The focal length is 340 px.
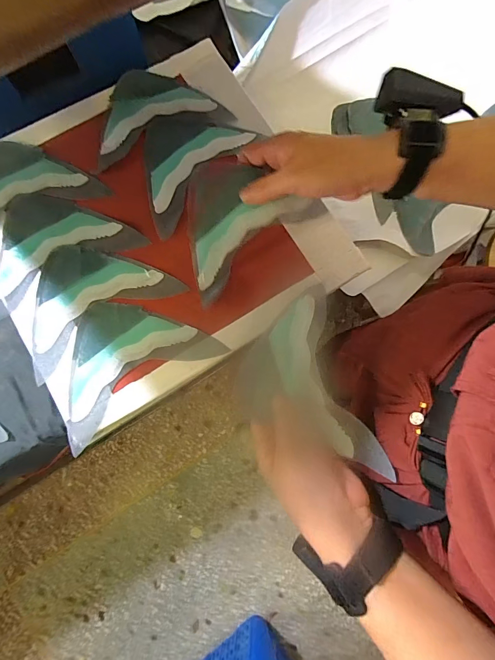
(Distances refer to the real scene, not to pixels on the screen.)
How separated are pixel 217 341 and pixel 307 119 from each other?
0.429 m

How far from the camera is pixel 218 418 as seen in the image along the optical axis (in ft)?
3.781

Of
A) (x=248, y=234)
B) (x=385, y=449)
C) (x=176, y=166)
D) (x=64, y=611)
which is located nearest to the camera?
(x=385, y=449)

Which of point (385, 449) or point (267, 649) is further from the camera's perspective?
point (267, 649)

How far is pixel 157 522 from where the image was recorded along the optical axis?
1095 mm

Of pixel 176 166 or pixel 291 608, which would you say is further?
pixel 291 608

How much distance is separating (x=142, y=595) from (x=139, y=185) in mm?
1206

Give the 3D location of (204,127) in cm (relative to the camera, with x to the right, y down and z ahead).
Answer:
(-5.4, -25.6, 42.9)

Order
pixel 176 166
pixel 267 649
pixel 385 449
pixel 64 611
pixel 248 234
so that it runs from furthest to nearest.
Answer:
pixel 64 611 → pixel 267 649 → pixel 176 166 → pixel 248 234 → pixel 385 449

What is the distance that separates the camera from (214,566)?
1078 mm

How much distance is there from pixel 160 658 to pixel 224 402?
771 millimetres

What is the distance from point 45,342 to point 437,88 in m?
0.456

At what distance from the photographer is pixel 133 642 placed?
3.368ft

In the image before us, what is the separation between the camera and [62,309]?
0.385 metres

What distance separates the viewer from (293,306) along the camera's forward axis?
33.8cm

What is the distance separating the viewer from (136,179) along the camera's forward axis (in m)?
0.417

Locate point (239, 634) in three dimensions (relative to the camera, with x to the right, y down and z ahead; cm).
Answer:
(-2.5, 89.4, 99.3)

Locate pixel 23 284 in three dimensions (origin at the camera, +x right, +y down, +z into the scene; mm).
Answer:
(-257, -52, 388)

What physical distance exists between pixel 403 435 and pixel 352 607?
133 millimetres

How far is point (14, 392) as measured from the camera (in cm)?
47.9

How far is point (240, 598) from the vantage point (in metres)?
1.057

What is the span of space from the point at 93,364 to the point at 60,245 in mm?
148
